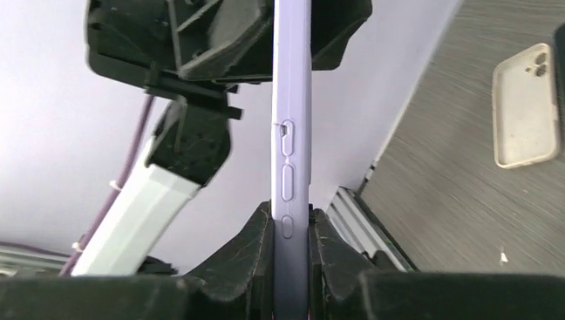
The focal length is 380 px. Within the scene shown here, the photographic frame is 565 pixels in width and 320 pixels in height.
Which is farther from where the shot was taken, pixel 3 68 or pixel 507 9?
pixel 3 68

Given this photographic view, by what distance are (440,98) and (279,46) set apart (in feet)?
1.793

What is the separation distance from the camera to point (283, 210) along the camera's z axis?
0.389ft

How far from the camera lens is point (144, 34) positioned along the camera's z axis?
0.273 meters

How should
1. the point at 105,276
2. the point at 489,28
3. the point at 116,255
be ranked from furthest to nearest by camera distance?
the point at 489,28 > the point at 116,255 > the point at 105,276

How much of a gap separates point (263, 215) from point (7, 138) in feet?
2.227

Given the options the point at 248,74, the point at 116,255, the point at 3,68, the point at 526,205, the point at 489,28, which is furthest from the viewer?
the point at 3,68

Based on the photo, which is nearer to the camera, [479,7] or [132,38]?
[132,38]

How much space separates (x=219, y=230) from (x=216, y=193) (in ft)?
0.293

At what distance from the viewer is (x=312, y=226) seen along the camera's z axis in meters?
0.114

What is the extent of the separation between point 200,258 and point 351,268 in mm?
768

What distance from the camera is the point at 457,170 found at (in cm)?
52.9

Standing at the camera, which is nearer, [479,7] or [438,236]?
[438,236]

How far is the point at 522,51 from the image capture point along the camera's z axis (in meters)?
0.473

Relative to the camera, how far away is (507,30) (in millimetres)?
516

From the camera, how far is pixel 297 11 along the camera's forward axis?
0.126 meters

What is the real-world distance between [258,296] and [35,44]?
2.186 feet

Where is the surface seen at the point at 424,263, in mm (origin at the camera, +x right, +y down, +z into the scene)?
(208, 153, 539)

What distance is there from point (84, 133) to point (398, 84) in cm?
58.5

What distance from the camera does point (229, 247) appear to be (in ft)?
0.320

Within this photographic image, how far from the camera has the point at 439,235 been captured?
0.525 meters

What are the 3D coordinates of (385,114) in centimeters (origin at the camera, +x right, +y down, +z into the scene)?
(21.3, -9.3, 76.8)

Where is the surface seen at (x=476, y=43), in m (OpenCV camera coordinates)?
(0.297, -0.178, 0.564)
